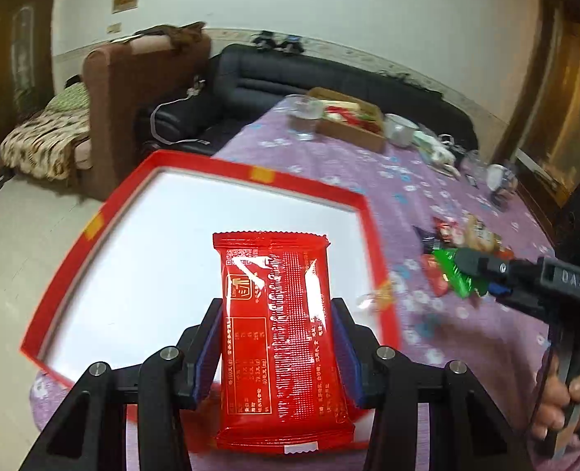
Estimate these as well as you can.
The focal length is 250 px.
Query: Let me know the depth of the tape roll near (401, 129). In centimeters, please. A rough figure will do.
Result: I'd estimate 52cm.
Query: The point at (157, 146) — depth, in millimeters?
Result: Estimated at 1086mm.
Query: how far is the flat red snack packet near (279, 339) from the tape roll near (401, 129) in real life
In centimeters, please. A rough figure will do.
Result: About 57cm, straight-line.
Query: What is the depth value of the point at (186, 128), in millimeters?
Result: The camera is 1063mm from the point at (186, 128).
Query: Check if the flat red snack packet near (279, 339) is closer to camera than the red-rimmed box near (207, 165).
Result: Yes.
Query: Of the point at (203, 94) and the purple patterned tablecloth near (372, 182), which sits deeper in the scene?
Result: Probably the point at (203, 94).
